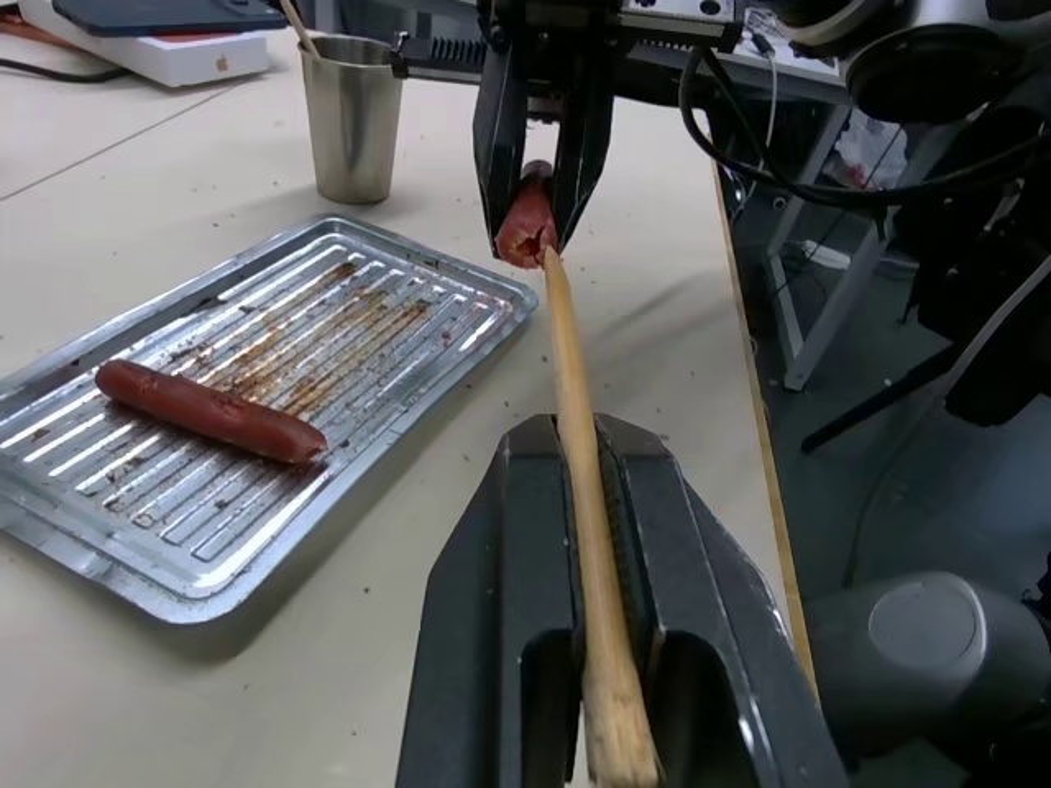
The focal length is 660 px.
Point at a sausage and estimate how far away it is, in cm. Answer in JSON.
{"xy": [184, 403], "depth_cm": 23.6}
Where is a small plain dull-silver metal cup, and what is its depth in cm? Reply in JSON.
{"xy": [352, 86], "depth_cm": 37.5}
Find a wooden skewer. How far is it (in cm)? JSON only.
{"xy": [621, 754], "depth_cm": 5.8}
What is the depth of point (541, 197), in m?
0.183
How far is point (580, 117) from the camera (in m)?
0.184
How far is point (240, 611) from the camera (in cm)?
18.9
